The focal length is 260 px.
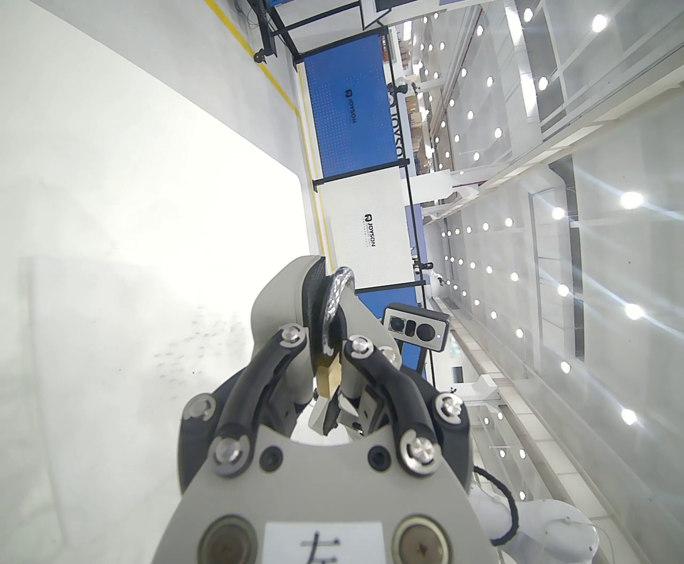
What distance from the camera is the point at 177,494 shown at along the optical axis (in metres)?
0.238

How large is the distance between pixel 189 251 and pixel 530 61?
22.804 ft

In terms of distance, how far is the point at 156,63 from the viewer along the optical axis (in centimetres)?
105.6

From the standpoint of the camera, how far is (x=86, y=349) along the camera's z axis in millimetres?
179

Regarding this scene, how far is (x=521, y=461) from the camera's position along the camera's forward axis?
210.30 inches

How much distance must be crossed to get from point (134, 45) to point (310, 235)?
2103mm

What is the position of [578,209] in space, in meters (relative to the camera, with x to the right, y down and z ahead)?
(4.416, -1.297, 4.292)

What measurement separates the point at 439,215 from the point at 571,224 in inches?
125.80

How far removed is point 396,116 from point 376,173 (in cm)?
67.8

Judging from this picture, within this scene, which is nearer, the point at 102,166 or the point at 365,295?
the point at 102,166

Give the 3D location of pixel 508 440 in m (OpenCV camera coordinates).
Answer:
(4.105, 3.691, 5.667)

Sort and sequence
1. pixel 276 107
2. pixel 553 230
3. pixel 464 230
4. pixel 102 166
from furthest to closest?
pixel 464 230
pixel 553 230
pixel 276 107
pixel 102 166

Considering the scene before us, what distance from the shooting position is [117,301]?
0.672ft

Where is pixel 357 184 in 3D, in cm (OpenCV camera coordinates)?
(32.1, -123.1, 320.2)

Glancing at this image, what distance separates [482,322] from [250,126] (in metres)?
7.649

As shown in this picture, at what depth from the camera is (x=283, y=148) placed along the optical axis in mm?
2418

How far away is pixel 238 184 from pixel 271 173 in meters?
0.138

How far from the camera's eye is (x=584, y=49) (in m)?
3.309

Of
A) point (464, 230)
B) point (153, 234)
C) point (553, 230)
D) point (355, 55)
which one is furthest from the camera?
point (464, 230)

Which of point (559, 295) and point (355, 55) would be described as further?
point (559, 295)

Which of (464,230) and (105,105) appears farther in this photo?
(464,230)

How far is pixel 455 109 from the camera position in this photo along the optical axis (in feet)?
20.400

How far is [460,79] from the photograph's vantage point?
584.8 centimetres
